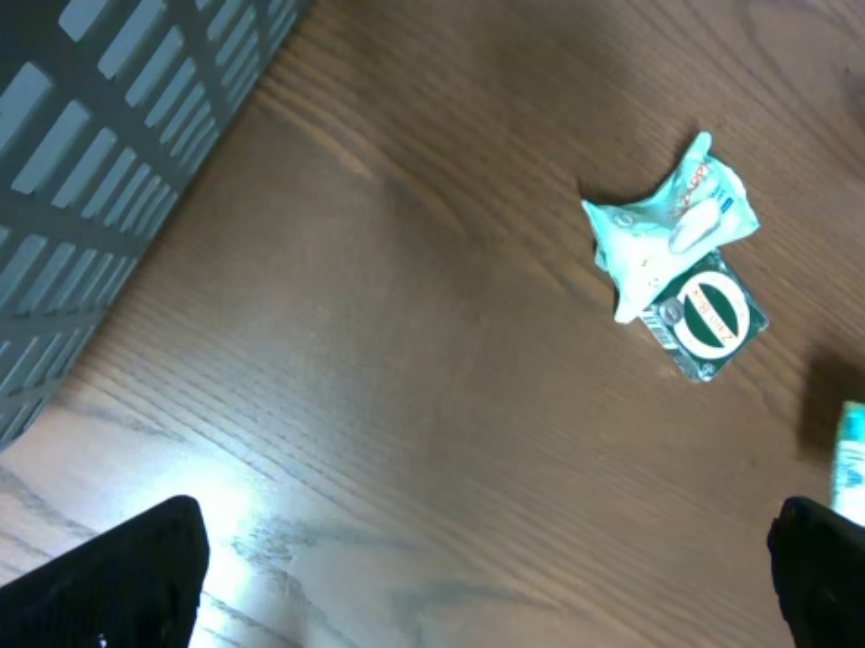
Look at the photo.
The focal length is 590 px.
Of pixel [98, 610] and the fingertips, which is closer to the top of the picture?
The fingertips.
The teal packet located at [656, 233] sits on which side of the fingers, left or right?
Right.
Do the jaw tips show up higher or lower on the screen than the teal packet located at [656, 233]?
Lower.
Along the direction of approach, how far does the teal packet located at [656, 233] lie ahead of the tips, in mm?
269 millimetres.
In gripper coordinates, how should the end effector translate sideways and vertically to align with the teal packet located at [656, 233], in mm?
103 millimetres to the right, 32 millimetres down.
